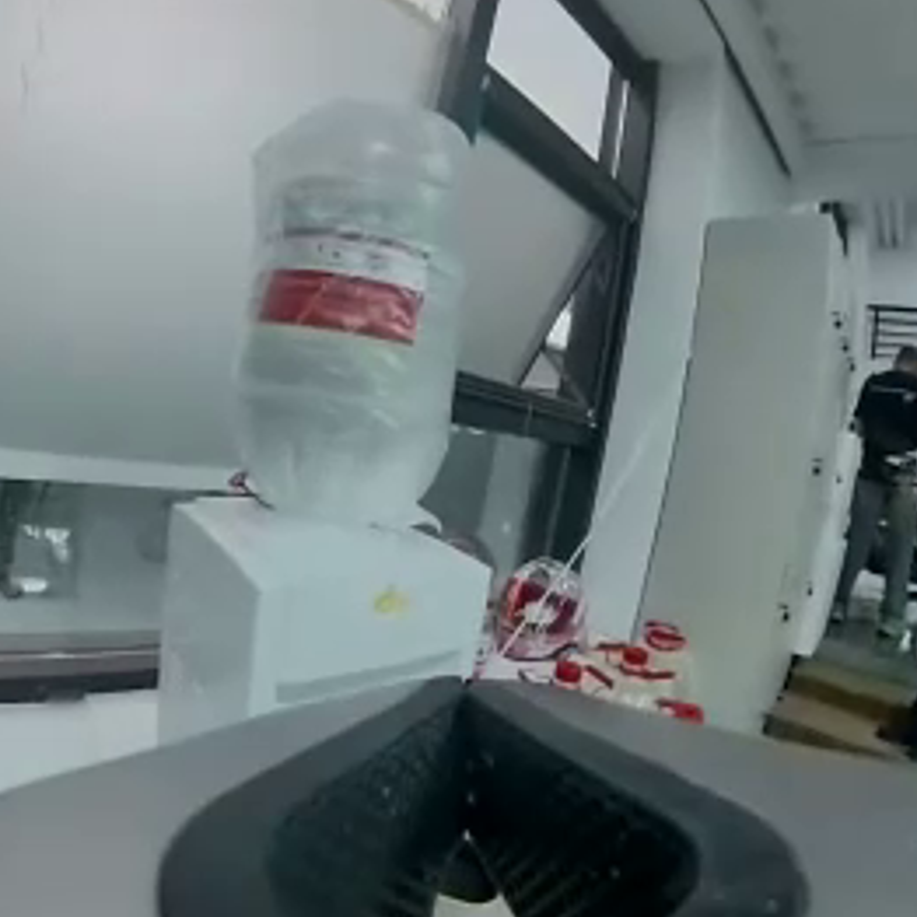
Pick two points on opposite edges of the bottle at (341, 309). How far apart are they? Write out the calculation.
Real size ≈ 21.0 cm
Edges: (254, 301), (456, 320)
Size in the image = √((456 − 254)² + (320 − 301)²) = 203 px
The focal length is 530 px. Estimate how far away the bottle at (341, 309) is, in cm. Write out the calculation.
Distance = focal length × real size / size in the image = 530 × 21.0 / 203 = 54.8 cm
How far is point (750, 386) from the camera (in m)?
1.48
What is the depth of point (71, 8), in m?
0.63
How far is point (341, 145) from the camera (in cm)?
48.0
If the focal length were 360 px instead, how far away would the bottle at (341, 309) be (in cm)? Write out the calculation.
Distance = focal length × real size / size in the image = 360 × 21.0 / 203 = 37.2 cm
